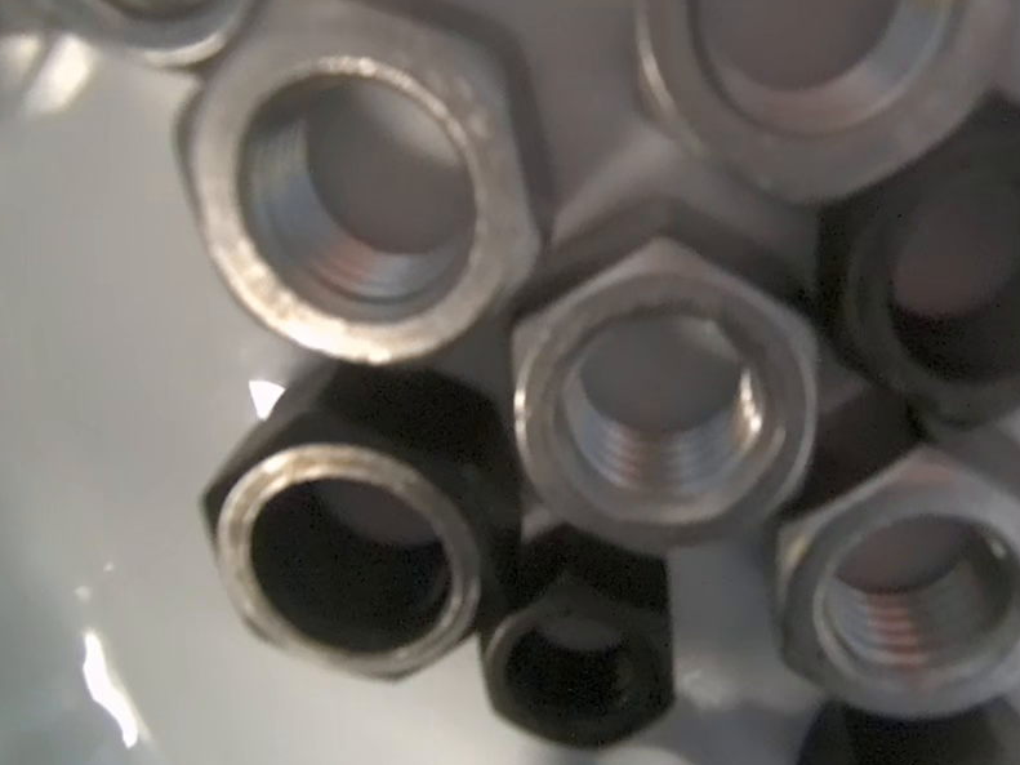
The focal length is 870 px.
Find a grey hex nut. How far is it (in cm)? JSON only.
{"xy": [654, 459], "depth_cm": 7.7}
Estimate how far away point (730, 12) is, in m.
0.062
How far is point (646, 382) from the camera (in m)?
0.075
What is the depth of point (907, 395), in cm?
6.9
